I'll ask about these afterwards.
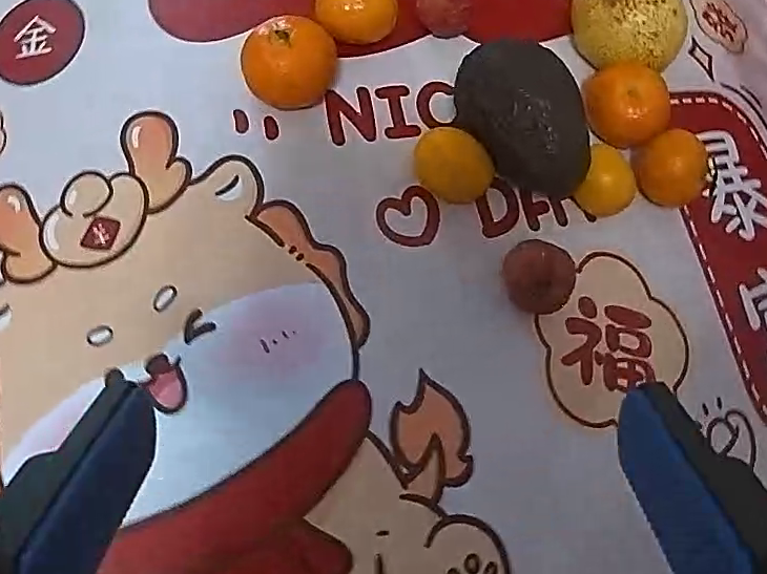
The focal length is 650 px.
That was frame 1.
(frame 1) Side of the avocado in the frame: right.
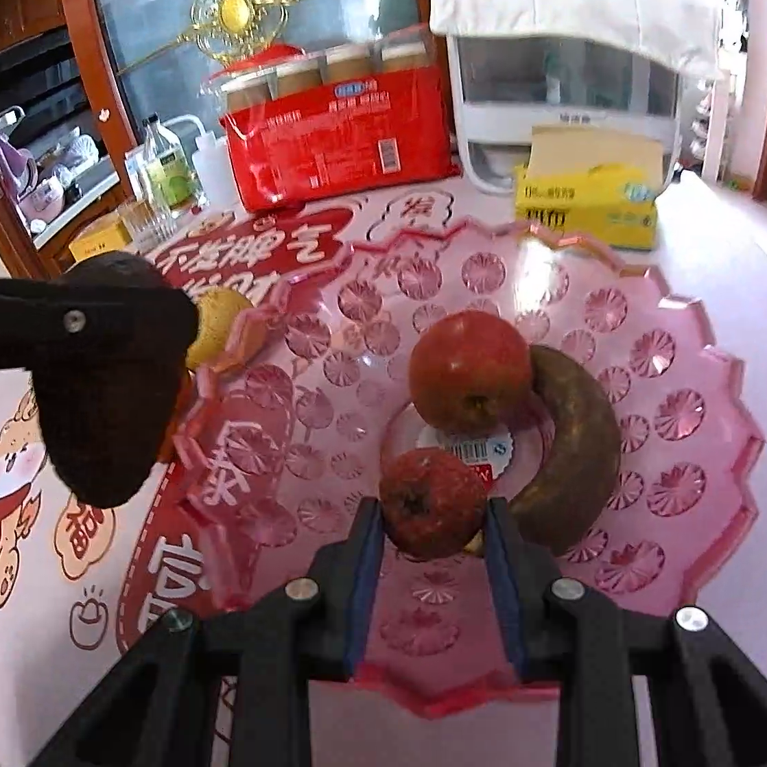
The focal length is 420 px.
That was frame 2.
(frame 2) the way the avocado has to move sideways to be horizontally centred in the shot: right.
